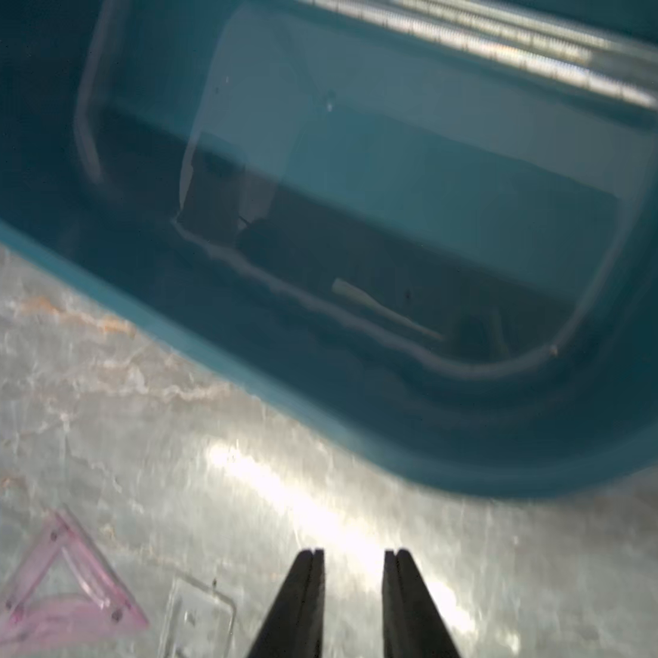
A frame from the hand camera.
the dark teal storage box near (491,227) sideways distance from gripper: right: 4.8 cm
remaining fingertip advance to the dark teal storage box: 7.9 cm
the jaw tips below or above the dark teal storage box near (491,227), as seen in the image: below
